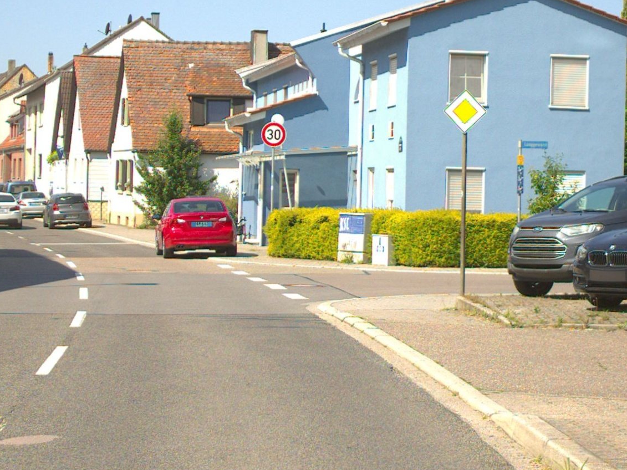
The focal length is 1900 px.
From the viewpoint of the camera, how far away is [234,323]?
22.0 metres

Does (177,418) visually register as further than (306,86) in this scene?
No

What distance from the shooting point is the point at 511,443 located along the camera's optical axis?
11.5m

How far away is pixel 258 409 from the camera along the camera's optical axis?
1318cm

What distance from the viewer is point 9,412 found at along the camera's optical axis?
13.0 meters

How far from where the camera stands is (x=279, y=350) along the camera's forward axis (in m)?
18.1

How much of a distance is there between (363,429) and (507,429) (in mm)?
932

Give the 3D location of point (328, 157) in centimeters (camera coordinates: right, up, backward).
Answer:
(44, 227, -5560)

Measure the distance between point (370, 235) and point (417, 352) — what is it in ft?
80.0

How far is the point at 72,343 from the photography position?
19.0 m

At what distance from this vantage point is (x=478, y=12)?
1789 inches

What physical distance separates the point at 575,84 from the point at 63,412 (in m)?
34.0

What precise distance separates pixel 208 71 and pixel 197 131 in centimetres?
405

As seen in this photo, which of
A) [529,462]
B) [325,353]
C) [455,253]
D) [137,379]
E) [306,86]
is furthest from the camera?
[306,86]

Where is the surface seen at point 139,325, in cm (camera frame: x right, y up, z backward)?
(-200, -104, -2193)

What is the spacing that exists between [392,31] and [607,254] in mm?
25653

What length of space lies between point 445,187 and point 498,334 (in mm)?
25952

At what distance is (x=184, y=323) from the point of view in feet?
72.2

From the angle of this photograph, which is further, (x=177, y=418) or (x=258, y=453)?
(x=177, y=418)

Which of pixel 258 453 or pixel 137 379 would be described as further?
pixel 137 379

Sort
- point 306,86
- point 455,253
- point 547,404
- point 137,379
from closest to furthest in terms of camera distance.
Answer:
1. point 547,404
2. point 137,379
3. point 455,253
4. point 306,86

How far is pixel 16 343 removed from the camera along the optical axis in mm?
19052

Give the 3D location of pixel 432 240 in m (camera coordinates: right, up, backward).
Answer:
(2.54, -0.11, -40.66)
